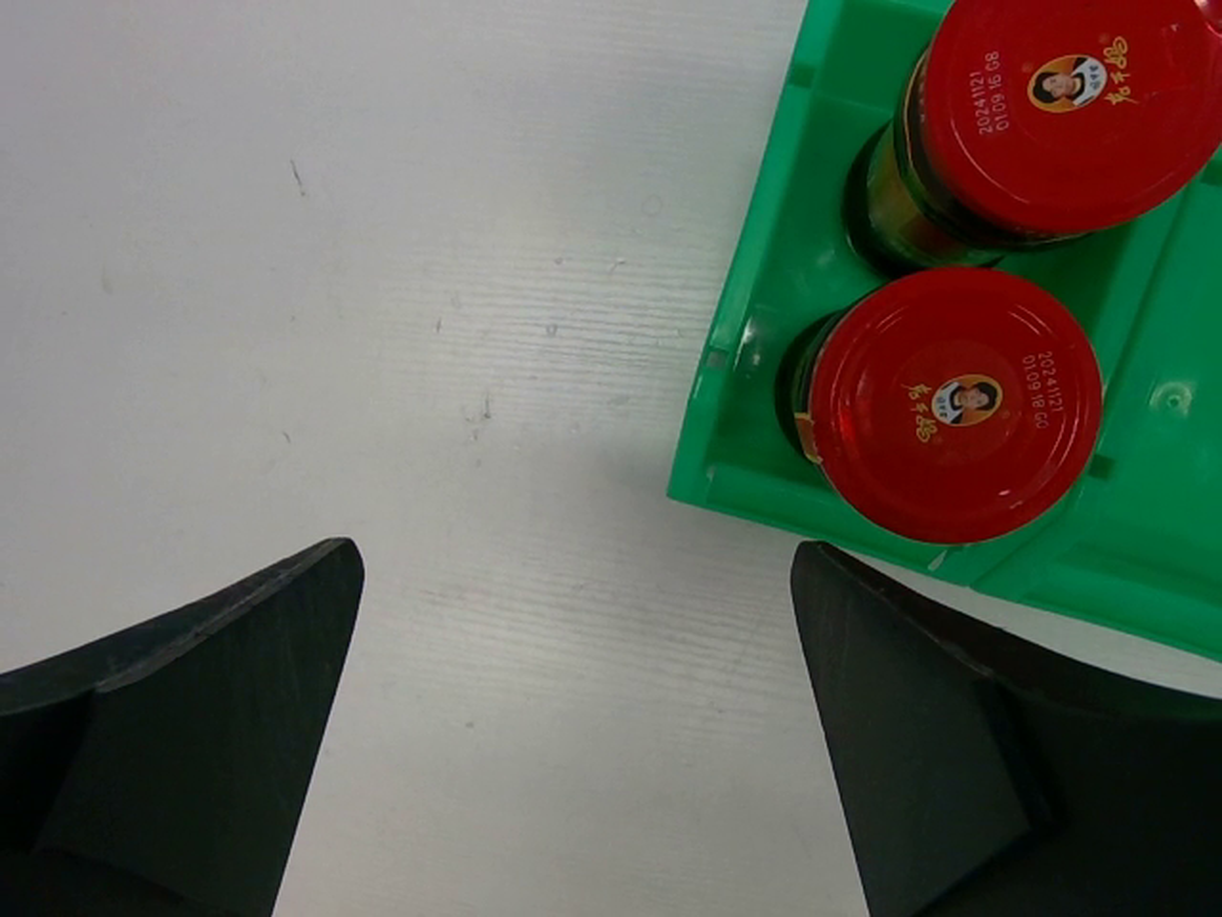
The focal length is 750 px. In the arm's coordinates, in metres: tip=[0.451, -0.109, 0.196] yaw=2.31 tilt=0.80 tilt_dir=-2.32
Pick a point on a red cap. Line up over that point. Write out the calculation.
Red cap: pixel (957, 392)
Going straight down, the gripper lands at: (627, 476)
Error right in the image ~ 0.085 m
Error up in the image ~ 0.032 m
Image right, in the arm's axes = (cos(yaw), sin(yaw)) = (cos(2.31), sin(2.31)) = (-0.674, 0.739)
Image up, in the arm's axes = (-sin(yaw), cos(yaw)) = (-0.739, -0.674)
Move = error right * image right + error up * image up = 0.085 * (-0.674, 0.739) + 0.032 * (-0.739, -0.674) = (-0.081, 0.041) m
New position = tip + move = (0.451, -0.109) + (-0.081, 0.041) = (0.370, -0.068) m
Length of the move = sqrt((-0.081)**2 + 0.041**2) = 0.091 m
Lined up before moving (within 0.02 m)? 0.091 >= 0.02, so no
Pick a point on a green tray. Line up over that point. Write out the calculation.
Green tray: pixel (1127, 554)
Going straight down, the gripper lands at: (627, 476)
Error right in the image ~ 0.202 m
Error up in the image ~ -0.030 m
Image right, in the arm's axes = (cos(yaw), sin(yaw)) = (cos(2.31), sin(2.31)) = (-0.674, 0.739)
Image up, in the arm's axes = (-sin(yaw), cos(yaw)) = (-0.739, -0.674)
Move = error right * image right + error up * image up = 0.202 * (-0.674, 0.739) + (-0.030) * (-0.739, -0.674) = (-0.114, 0.169) m
New position = tip + move = (0.451, -0.109) + (-0.114, 0.169) = (0.337, 0.060) m
Length of the move = sqrt((-0.114)**2 + 0.169**2) = 0.204 m
Lined up before moving (within 0.02 m)? 0.204 >= 0.02, so no
